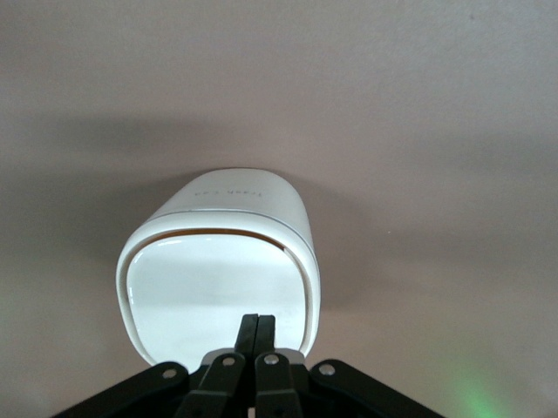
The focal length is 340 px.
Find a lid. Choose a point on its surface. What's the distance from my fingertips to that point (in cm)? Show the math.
Where the fingertips would meet: pixel (261, 325), depth ≈ 15.5 cm
Lid: pixel (193, 283), depth ≈ 19.8 cm
Ahead = object depth − fingertip depth = 19.8 − 15.5 = 4.3 cm
Right of the fingertips ≈ -4.3 cm
Down from the fingertips ≈ -1.0 cm
Distance = √(ahead² + right² + down²) = √(4.3² + (-4.3)² + (-1.0)²) = 6.2 cm
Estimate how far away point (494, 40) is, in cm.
26.8
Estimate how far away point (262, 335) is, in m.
0.129
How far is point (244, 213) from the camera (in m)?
0.194
